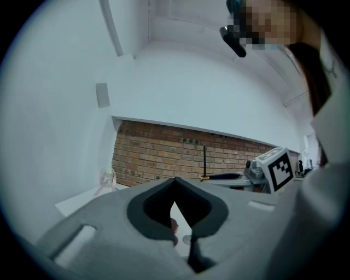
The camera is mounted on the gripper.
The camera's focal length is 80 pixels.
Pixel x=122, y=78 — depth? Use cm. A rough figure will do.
70 centimeters
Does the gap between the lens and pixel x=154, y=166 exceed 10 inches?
yes
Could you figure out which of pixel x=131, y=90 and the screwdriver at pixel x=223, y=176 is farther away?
pixel x=131, y=90
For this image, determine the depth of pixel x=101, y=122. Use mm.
597 millimeters
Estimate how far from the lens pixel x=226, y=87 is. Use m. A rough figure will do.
0.88 meters
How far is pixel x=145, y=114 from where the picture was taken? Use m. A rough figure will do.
0.70 meters
